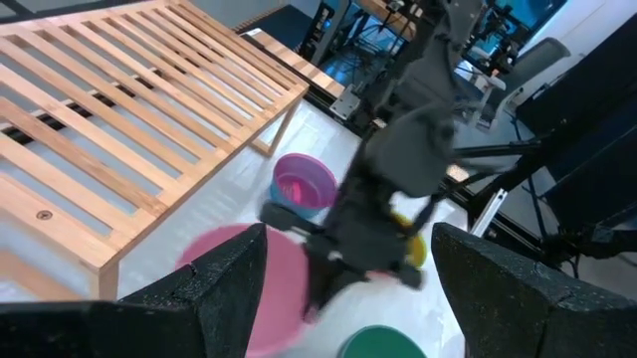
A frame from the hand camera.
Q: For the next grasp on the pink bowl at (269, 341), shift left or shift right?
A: left
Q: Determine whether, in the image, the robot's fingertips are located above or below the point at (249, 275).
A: above
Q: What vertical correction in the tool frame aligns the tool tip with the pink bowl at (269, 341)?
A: down by 8.5 in
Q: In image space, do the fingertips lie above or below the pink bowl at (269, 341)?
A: above
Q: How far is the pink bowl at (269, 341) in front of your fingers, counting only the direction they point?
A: 6.4 in
